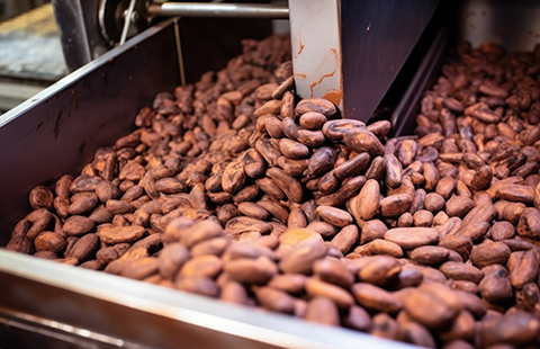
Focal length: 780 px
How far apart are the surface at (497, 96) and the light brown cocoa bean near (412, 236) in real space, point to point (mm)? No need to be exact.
169 millimeters
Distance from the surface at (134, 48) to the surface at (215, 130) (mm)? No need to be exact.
68 millimeters
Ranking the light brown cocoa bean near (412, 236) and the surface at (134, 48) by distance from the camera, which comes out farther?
the surface at (134, 48)
